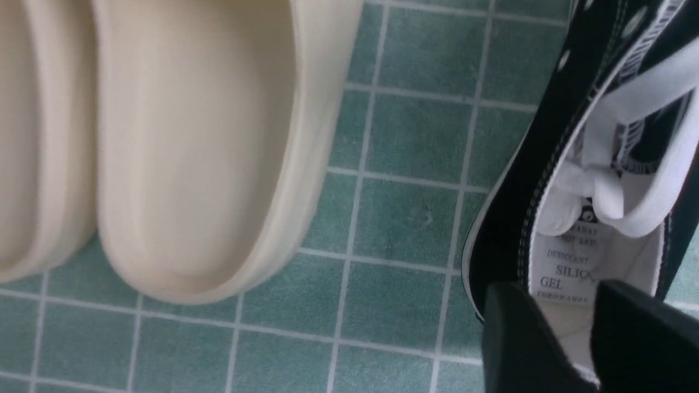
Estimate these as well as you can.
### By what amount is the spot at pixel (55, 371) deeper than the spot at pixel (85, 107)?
4.6 cm.

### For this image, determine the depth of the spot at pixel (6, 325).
25.1 cm.

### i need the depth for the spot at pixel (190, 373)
24.4 cm.

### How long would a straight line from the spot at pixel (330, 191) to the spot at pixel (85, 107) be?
10.9 cm.

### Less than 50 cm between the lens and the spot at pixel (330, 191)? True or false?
True.

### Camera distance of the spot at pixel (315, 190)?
22.2 cm.

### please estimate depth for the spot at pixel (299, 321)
23.9 cm.

